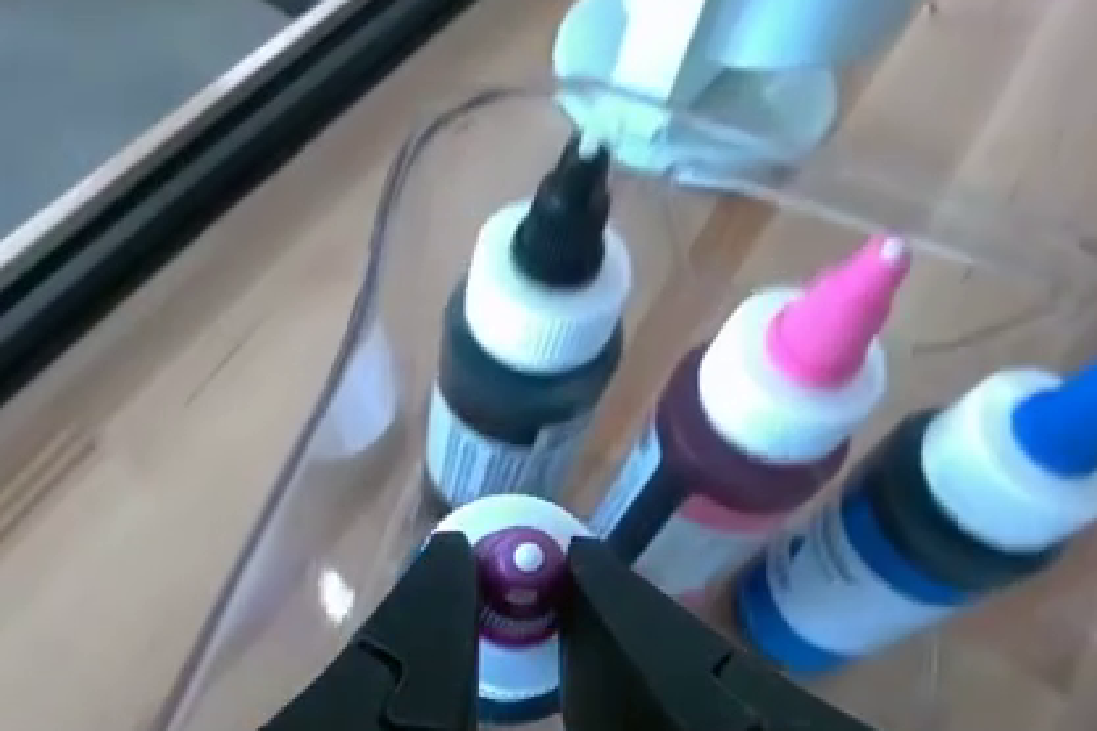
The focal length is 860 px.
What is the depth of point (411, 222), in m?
0.28
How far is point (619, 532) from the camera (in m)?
0.18
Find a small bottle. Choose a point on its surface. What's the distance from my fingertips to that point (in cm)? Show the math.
Where the fingertips would meet: pixel (537, 585), depth: about 11.0 cm
Small bottle: pixel (998, 471), depth: about 13.2 cm
Forward = object depth - fingertip depth = 13.2 - 11.0 = 2.2 cm
Right of the fingertips: about 7.4 cm
Down from the fingertips: about -1.3 cm
Straight-line distance = sqrt(forward^2 + right^2 + down^2) = sqrt(2.2^2 + 7.4^2 + (-1.3)^2) = 7.8 cm
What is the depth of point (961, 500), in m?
0.14
